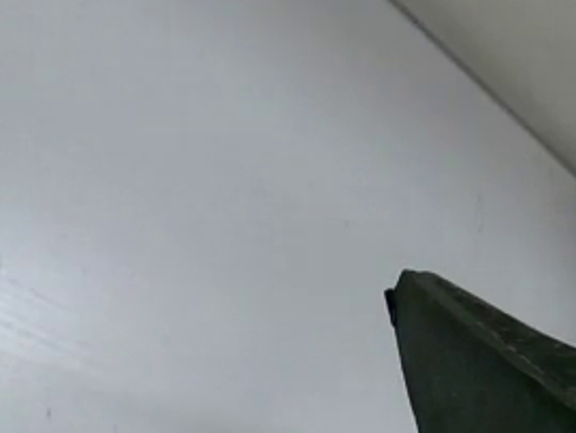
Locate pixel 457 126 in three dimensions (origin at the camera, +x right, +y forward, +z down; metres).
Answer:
(0.155, 0.802, -0.084)

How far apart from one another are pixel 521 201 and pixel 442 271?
19.0 cm

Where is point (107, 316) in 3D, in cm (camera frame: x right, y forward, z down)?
(-9.9, 44.8, 5.5)

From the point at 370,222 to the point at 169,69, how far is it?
0.218 meters

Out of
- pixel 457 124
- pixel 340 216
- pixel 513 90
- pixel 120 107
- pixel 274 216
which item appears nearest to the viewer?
pixel 120 107

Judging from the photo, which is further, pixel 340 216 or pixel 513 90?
pixel 513 90

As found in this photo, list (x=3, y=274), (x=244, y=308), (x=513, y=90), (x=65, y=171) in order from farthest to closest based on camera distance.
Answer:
(x=513, y=90)
(x=244, y=308)
(x=65, y=171)
(x=3, y=274)

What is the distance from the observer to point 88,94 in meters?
0.464

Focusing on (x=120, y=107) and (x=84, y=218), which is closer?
(x=84, y=218)

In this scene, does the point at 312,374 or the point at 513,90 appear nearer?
the point at 312,374

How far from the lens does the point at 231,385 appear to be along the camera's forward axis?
0.511 m

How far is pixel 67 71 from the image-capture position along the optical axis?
17.88 inches

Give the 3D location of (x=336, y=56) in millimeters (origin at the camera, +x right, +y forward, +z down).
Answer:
(36, 667, -126)

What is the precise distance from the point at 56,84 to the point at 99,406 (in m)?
0.176

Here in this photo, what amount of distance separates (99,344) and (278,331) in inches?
5.82

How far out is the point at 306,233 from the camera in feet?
1.951

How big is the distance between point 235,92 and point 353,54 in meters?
0.156

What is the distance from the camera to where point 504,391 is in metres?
0.107

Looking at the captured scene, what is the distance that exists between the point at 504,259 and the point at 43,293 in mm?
523

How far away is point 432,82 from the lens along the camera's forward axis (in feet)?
2.553

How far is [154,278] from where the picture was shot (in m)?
0.479

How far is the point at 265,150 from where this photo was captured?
0.577m

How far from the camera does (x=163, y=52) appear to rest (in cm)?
51.7
